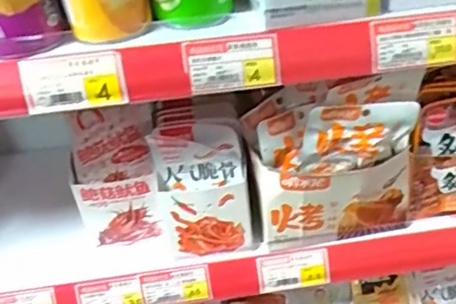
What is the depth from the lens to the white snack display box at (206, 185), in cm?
58.6
